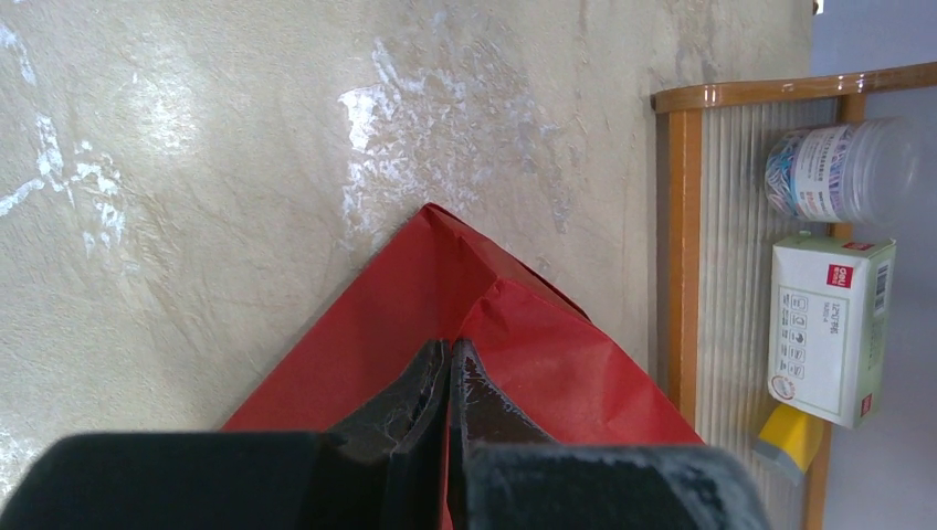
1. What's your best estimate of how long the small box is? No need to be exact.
approximately 11 cm
